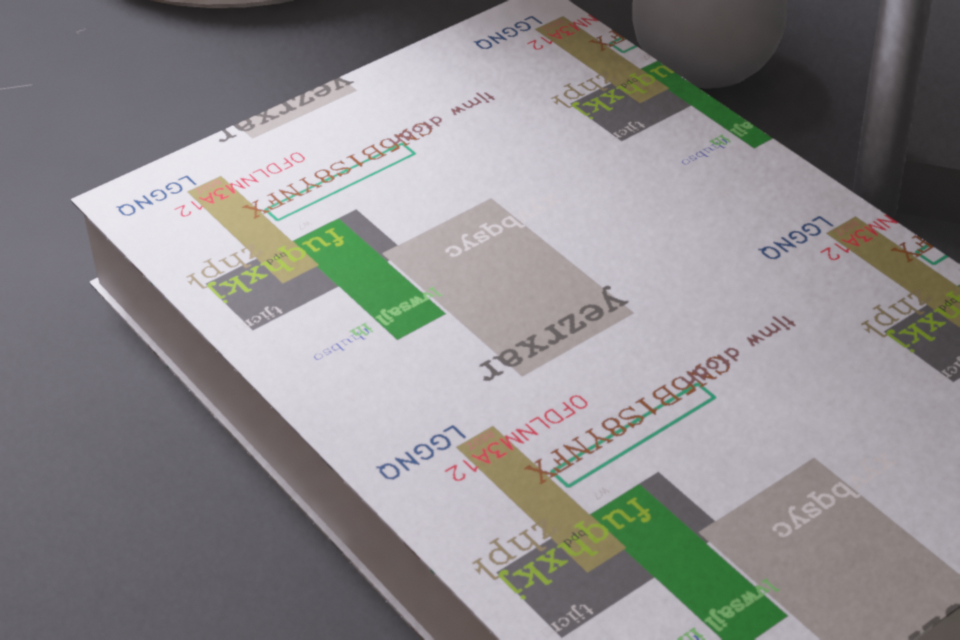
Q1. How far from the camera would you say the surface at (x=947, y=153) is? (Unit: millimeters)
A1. 475

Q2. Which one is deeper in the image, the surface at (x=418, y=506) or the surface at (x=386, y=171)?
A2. surface at (x=386, y=171)

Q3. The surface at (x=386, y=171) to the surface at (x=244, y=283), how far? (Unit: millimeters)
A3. 51

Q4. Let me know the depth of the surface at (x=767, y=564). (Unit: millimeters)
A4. 365

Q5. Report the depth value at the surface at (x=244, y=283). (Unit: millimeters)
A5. 429

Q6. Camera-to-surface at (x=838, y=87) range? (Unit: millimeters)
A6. 526

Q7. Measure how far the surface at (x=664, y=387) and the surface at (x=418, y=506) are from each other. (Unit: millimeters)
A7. 62

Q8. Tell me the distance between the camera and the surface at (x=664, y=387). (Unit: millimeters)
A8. 401

